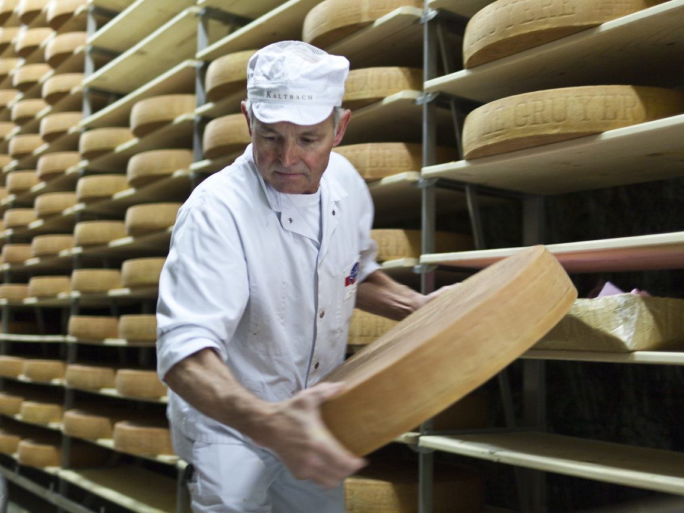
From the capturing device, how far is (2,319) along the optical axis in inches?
206

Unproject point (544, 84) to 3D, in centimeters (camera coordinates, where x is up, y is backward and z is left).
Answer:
(53, -205, -63)

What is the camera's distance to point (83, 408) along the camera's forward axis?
4057 mm

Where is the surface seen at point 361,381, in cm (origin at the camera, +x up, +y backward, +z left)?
(-17, -88, -3)

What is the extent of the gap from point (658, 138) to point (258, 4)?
215 cm

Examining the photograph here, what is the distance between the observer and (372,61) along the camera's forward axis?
8.46ft

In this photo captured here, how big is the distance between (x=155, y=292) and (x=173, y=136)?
86 centimetres

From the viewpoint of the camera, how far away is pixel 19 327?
17.8 ft

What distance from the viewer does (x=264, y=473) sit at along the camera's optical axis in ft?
4.38

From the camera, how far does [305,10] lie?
2644 mm

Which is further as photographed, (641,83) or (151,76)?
(151,76)

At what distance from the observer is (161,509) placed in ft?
10.4

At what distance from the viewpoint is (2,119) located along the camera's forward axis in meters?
5.70

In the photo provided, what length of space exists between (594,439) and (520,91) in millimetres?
1178

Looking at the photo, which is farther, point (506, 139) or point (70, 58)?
point (70, 58)

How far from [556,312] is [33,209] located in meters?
4.81

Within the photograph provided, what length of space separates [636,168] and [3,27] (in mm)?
5551

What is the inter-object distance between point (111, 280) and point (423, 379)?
131 inches

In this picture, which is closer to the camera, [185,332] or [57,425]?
[185,332]

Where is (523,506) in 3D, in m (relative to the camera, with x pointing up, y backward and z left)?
(-0.82, -2.18, -0.60)

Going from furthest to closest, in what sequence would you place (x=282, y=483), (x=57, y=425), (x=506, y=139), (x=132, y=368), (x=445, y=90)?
(x=57, y=425) → (x=132, y=368) → (x=445, y=90) → (x=506, y=139) → (x=282, y=483)

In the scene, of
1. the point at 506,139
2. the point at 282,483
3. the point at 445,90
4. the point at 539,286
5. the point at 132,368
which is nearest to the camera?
the point at 539,286

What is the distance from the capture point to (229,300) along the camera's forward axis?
120 cm
